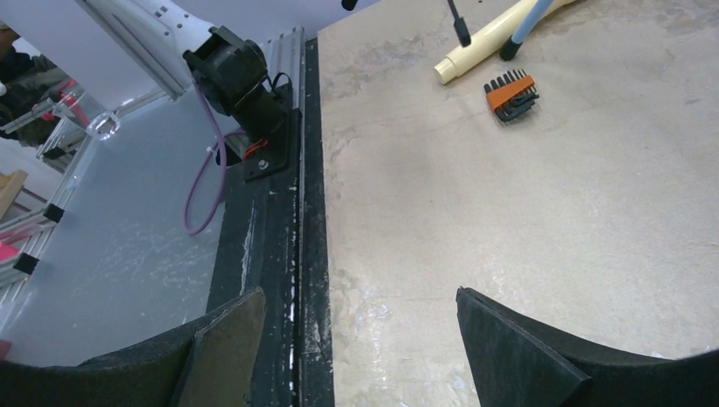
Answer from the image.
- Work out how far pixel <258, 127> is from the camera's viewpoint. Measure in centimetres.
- 53.0 centimetres
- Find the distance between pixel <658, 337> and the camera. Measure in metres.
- 0.243 metres
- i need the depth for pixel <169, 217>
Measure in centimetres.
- 54.3 centimetres
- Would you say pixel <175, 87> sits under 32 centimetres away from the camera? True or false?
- false
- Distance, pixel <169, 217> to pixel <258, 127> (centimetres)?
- 18.9 centimetres
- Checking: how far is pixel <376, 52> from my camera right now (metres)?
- 0.587 metres
